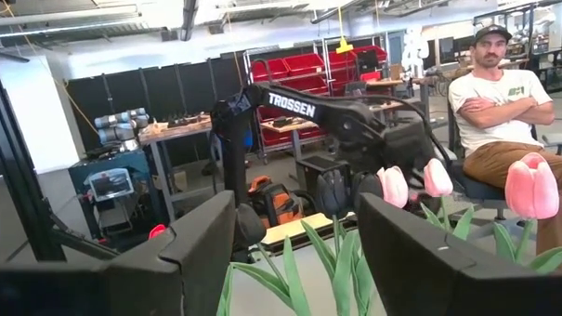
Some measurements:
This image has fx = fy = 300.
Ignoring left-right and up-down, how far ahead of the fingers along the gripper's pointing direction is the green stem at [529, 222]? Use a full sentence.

Only counting the approach direction, the green stem at [529, 222] is forward of the fingertip plane by 11.1 centimeters.

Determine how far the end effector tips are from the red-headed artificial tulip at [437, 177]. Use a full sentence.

From the end effector fingertips to the red-headed artificial tulip at [437, 177] it is 32.5 centimeters.

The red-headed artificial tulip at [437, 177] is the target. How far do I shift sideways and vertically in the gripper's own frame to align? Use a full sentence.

The sideways and vertical offset from the gripper's axis to the red-headed artificial tulip at [437, 177] is 19.5 centimeters to the right and 10.5 centimeters down.

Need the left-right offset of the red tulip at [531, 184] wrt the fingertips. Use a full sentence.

The side-to-side move that centers the gripper on the red tulip at [531, 184] is 18.7 centimeters to the right.

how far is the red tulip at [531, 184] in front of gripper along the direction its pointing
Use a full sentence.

Ignoring sideways offset, the red tulip at [531, 184] is ahead of the fingertips along the gripper's axis by 10.5 centimeters.

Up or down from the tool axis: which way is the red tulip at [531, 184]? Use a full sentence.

For pointing at the red tulip at [531, 184], the required vertical shift in the gripper frame is down.

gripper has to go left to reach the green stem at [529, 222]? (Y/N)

N.

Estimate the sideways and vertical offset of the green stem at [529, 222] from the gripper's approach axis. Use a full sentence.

The sideways and vertical offset from the gripper's axis to the green stem at [529, 222] is 20.2 centimeters to the right and 8.5 centimeters down.

